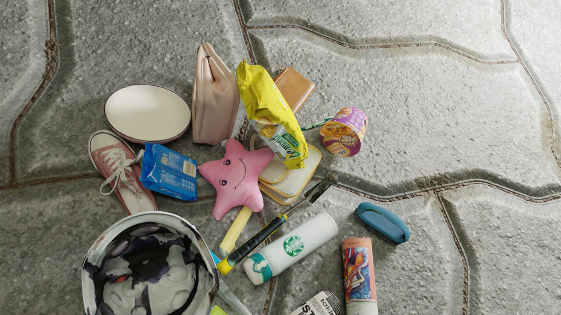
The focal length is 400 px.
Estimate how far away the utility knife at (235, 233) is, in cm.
89.9
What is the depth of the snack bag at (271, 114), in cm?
88.3
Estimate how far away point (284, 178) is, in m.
0.945
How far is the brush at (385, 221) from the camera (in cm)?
96.7
